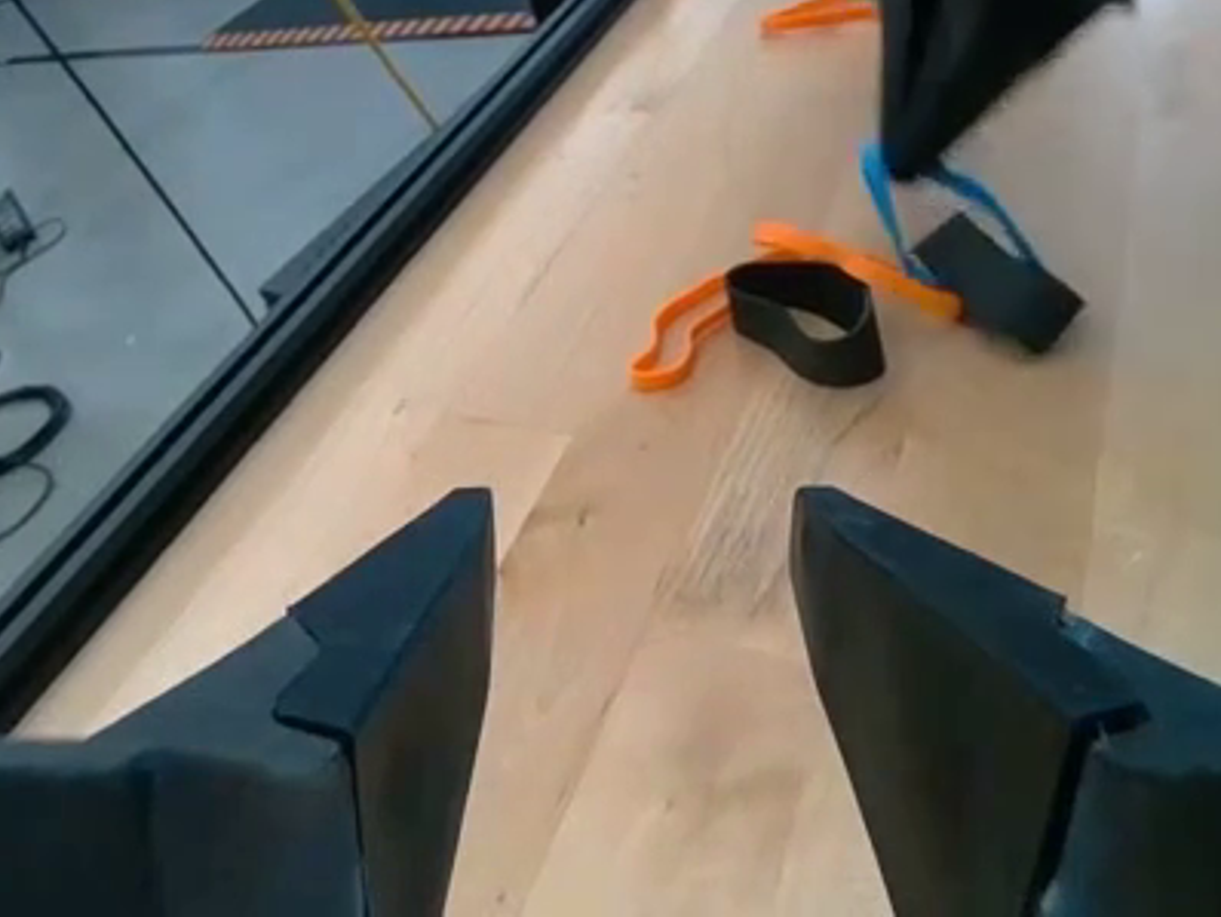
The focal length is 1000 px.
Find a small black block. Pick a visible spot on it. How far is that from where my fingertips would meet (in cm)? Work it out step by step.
Where the fingertips would meet: at (652, 548), depth ≈ 11.0 cm
Small black block: at (1020, 305), depth ≈ 26.9 cm
Ahead = object depth - fingertip depth = 26.9 - 11.0 = 15.9 cm
Right of the fingertips ≈ 11.4 cm
Down from the fingertips ≈ -3.8 cm
Distance = √(ahead² + right² + down²) = √(15.9² + 11.4² + (-3.8)²) = 19.9 cm
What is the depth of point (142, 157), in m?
2.918
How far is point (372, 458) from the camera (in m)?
0.321
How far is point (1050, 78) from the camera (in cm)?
38.3
